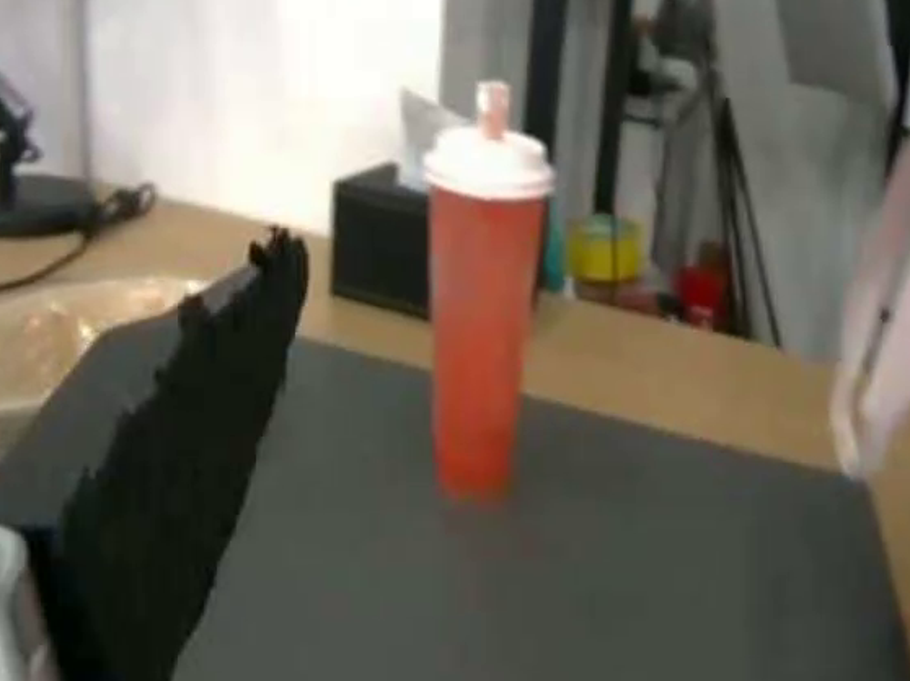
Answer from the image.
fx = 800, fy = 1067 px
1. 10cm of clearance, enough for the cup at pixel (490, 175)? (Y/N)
Y
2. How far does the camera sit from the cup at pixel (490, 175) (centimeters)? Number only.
50.3
